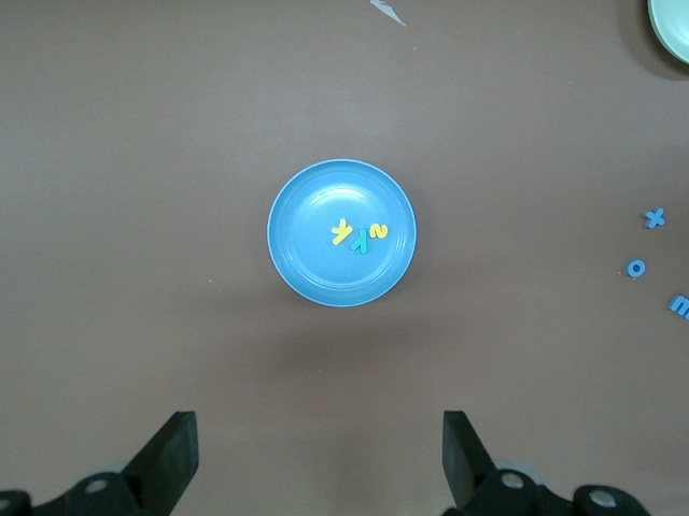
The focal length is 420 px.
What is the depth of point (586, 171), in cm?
57.5
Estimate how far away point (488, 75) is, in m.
0.550
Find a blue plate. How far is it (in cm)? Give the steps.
Position in the image: (312, 269)
Opposite edges: (274, 266), (408, 199)
Size in pixels = sqrt((408 - 274)**2 + (266 - 199)**2) = 150 px
True size ~ 19.9 cm
Depth = focal length * true size / size in pixels = 420 * 19.9 / 150 = 55.7 cm
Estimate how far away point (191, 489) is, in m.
0.639
